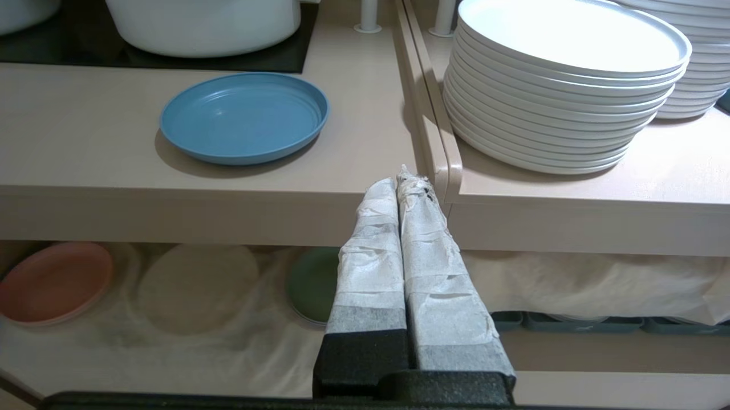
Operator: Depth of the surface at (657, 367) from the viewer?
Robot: I'd estimate 78.6 centimeters.
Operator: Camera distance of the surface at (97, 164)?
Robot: It's about 38.7 centimeters away.
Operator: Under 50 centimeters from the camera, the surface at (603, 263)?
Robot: no
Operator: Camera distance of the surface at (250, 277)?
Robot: It's roughly 79.5 centimeters from the lens.
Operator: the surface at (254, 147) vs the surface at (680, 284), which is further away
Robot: The surface at (680, 284), I'd say.
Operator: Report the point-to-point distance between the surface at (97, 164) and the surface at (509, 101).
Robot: roughly 43.6 centimeters
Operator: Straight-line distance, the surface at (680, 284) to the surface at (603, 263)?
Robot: Somewhere around 20.0 centimeters.
